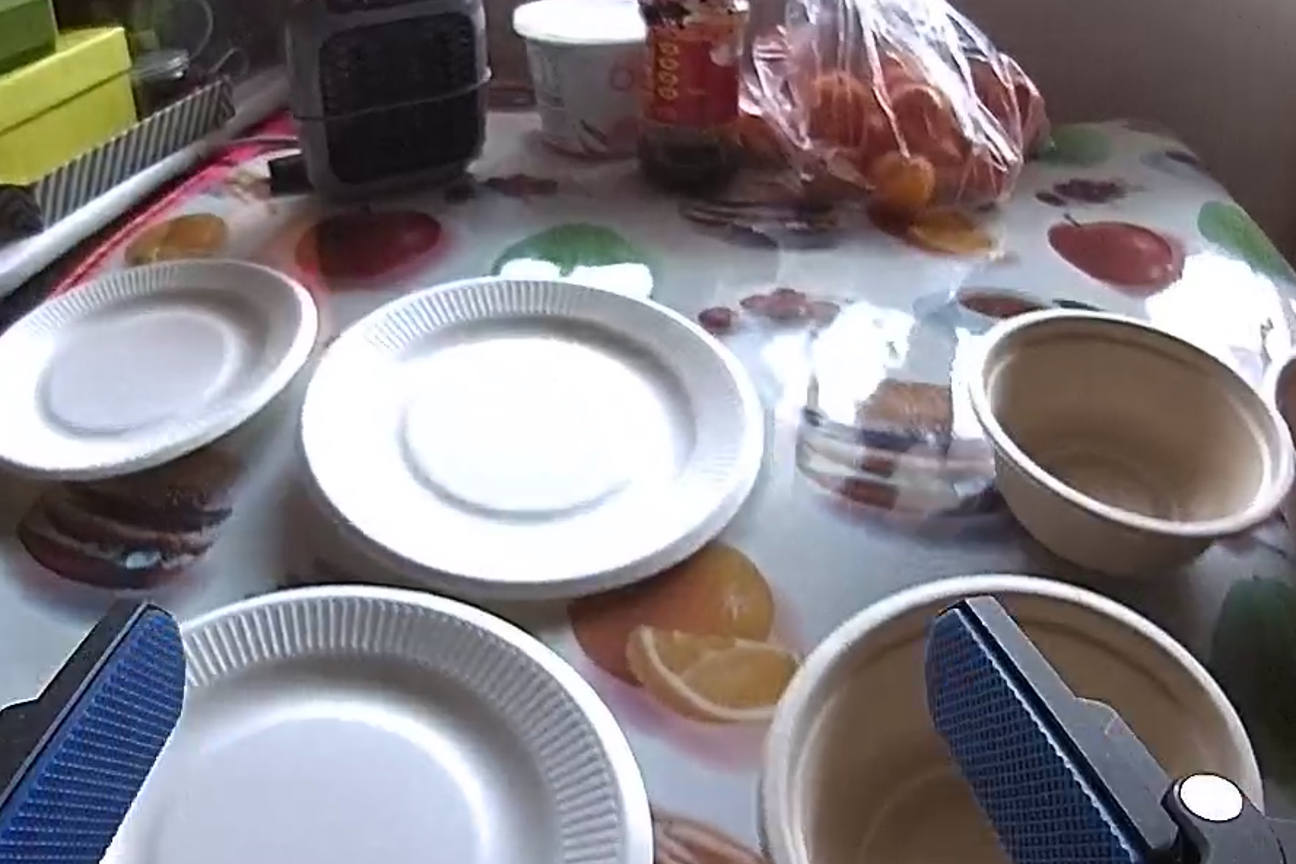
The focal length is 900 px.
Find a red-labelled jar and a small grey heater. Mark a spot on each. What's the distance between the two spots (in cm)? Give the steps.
Red-labelled jar: pixel (691, 72), depth ≈ 49.6 cm
Small grey heater: pixel (390, 78), depth ≈ 49.7 cm
Difference across the image ≈ 17.3 cm
Depth difference = 49.7 - 49.6 = 0.1 cm
Total distance = √(difference across the image² + depth difference²) = √(17.3² + 0.1²) = 17.3 cm
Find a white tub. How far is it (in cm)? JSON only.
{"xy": [585, 72], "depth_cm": 54.7}
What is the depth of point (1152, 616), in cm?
24.9
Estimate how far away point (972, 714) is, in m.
0.091
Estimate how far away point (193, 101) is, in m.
0.671
